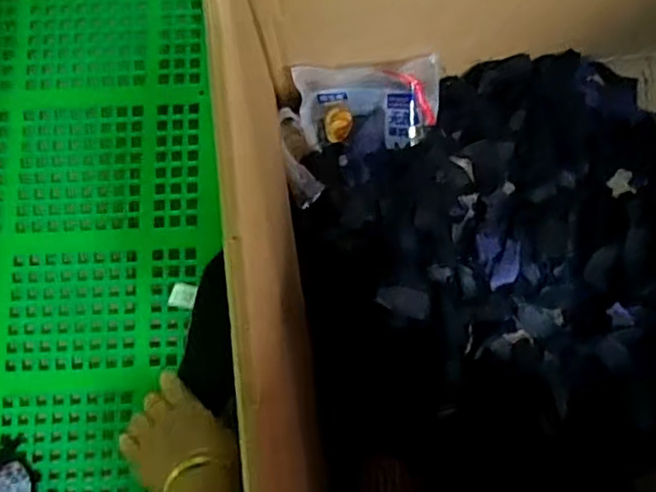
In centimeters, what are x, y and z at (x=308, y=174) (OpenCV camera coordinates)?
(-1.9, -7.1, 64.5)

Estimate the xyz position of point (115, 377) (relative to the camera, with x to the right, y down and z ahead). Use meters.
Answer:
(-0.207, 0.129, 0.647)

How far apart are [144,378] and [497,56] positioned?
1.576 feet

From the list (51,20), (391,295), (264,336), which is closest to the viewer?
(264,336)

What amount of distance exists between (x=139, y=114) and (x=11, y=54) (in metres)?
0.167

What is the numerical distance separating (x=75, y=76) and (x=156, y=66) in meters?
0.092

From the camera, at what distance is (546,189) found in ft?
2.119

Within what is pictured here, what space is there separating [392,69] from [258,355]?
14.03 inches

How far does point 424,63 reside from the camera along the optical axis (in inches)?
24.77

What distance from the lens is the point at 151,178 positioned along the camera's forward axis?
68.8cm

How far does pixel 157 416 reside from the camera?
1.821 feet

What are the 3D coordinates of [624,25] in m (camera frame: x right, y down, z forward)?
(0.307, -0.229, 0.650)

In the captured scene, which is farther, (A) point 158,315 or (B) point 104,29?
(B) point 104,29

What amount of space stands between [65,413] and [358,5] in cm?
47.1

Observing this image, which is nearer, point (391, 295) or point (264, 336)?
point (264, 336)

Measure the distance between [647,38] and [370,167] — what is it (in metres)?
0.338

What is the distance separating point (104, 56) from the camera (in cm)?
73.1

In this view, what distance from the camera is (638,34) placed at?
26.49 inches

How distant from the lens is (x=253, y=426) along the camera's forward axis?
362 millimetres

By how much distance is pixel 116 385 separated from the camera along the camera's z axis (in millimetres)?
645

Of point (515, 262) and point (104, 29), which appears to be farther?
point (104, 29)

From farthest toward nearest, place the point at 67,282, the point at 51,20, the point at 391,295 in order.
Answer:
1. the point at 51,20
2. the point at 67,282
3. the point at 391,295

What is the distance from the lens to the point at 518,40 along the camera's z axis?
0.640 metres
